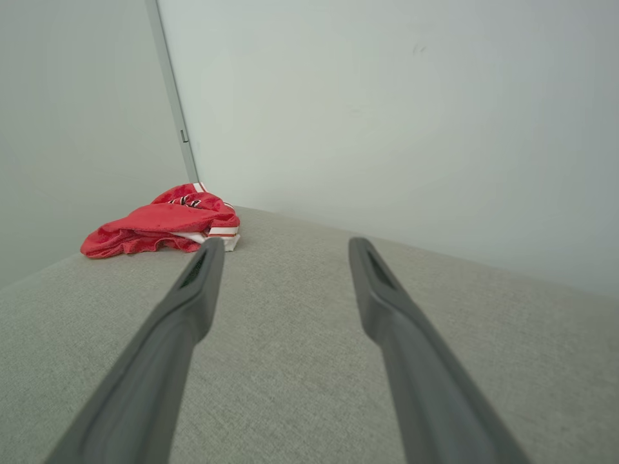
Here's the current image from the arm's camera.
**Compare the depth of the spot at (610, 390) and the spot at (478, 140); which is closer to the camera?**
From the camera's viewpoint, the closer of the spot at (610, 390) and the spot at (478, 140) is the spot at (610, 390).

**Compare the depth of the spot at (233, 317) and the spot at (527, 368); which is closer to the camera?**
From the camera's viewpoint, the closer of the spot at (233, 317) and the spot at (527, 368) is the spot at (527, 368).

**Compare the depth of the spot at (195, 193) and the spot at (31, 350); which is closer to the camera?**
From the camera's viewpoint, the closer of the spot at (195, 193) and the spot at (31, 350) is the spot at (31, 350).

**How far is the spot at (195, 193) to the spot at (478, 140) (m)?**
The distance of the spot at (195, 193) from the spot at (478, 140) is about 0.455 m.

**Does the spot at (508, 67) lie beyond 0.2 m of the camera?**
Yes.

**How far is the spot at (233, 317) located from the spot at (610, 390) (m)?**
The spot at (233, 317) and the spot at (610, 390) are 0.298 m apart.

